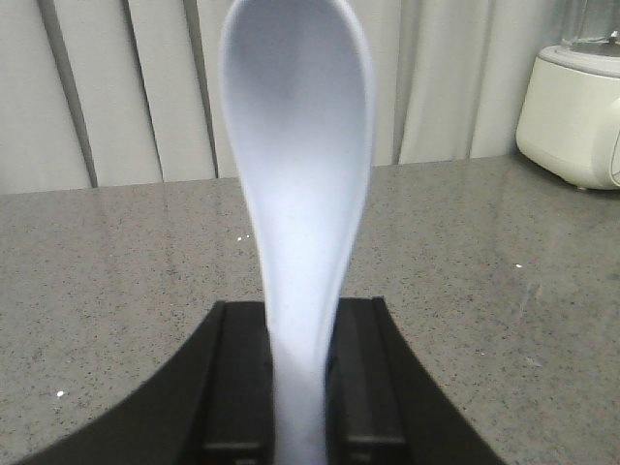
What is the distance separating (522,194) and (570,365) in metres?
0.33

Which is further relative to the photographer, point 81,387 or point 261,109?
point 81,387

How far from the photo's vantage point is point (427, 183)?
2.360 ft

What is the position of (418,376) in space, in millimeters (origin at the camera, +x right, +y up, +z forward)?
(21, -29, 85)

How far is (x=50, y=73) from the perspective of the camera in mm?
639

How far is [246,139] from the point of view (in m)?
0.11

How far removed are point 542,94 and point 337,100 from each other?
696 mm

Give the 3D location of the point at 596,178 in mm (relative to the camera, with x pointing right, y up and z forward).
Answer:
(399, 46, 647)

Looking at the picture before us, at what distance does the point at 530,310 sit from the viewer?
1.537ft

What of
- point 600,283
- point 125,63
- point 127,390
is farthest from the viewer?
point 125,63

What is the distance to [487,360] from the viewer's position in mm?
413

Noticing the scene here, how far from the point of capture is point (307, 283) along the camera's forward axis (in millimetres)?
100

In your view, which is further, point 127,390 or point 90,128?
point 90,128

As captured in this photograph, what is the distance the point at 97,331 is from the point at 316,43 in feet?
1.39

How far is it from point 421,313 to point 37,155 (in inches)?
22.20

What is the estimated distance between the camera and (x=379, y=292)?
1.626 feet

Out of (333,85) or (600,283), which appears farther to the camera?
(600,283)

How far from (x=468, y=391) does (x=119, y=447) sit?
14.84 inches

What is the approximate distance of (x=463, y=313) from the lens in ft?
1.53

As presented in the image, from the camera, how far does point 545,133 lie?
69.6 centimetres

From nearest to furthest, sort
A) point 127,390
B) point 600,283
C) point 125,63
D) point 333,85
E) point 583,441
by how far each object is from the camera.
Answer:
point 333,85, point 583,441, point 127,390, point 600,283, point 125,63

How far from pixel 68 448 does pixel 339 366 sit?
0.04 meters

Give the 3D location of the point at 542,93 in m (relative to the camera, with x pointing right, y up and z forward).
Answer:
(0.351, 0.172, 0.696)
